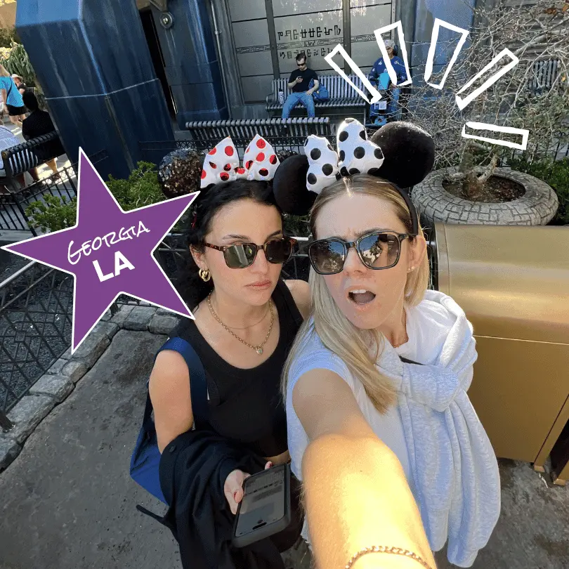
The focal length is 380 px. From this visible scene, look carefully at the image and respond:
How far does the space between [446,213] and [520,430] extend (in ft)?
8.60

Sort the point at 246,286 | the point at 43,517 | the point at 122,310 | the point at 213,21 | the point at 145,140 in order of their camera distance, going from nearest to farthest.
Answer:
the point at 246,286 < the point at 43,517 < the point at 122,310 < the point at 145,140 < the point at 213,21

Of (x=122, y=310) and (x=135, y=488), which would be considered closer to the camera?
(x=135, y=488)

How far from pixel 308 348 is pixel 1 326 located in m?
5.66

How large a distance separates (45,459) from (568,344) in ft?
12.8

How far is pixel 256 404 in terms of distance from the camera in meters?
1.80

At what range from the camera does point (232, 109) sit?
1117 cm

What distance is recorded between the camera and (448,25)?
3.15 meters

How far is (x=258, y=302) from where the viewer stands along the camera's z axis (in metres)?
1.69

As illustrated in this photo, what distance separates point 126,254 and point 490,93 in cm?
422

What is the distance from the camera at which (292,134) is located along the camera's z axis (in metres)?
8.12

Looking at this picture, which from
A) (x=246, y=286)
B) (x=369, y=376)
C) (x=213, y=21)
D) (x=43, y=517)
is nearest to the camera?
(x=369, y=376)

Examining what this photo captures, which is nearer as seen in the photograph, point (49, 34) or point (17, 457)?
point (17, 457)

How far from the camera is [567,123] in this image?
14.7ft

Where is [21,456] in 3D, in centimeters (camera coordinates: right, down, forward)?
(-228, 149, 327)

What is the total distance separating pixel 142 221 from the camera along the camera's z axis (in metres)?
2.02

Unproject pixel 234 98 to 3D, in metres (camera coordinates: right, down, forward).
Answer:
(-1.44, -5.41, 10.99)

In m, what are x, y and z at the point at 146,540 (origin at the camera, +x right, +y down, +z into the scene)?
(-0.95, 1.77, 2.60)

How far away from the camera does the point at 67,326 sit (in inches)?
193

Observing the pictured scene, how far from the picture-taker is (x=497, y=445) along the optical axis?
98.3 inches

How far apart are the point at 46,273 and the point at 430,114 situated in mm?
4901

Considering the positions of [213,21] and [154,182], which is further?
[213,21]

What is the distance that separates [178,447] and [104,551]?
1.55 meters
